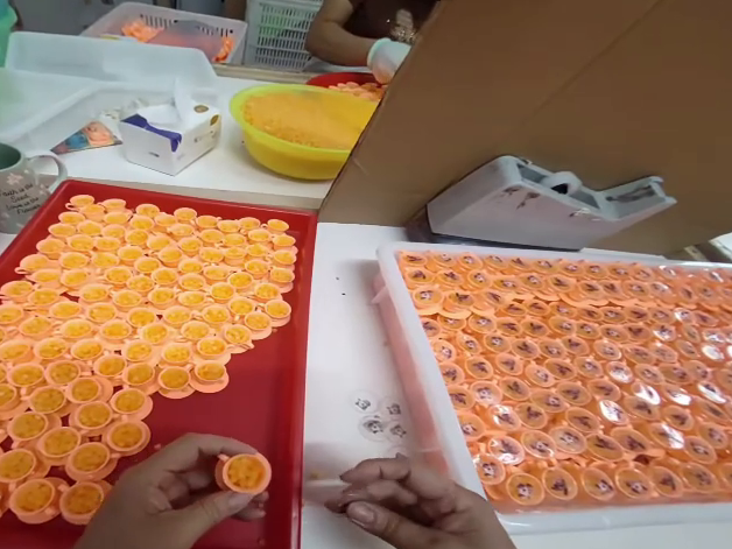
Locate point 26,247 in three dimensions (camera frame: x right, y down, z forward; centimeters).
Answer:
(-37.3, -5.0, 33.6)

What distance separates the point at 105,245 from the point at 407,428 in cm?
42.8

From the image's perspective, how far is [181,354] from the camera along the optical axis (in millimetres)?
322

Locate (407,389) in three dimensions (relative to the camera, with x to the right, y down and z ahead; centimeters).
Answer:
(4.4, 16.1, 40.3)

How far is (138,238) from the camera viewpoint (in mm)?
413

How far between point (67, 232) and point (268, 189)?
0.330 m

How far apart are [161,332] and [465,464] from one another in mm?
311

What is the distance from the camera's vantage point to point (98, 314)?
0.320 meters

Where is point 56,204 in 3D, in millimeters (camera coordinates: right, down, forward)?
(-380, -126, 396)

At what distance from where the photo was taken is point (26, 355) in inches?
10.23

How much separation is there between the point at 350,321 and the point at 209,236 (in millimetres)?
229

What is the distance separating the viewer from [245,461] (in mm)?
215

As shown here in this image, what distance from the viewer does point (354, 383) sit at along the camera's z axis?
40.2 centimetres

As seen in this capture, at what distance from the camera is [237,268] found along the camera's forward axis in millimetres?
428

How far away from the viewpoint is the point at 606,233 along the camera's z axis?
1.911 ft

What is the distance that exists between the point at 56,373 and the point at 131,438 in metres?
0.108

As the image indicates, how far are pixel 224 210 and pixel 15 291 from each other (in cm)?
29.3

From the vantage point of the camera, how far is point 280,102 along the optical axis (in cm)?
65.2
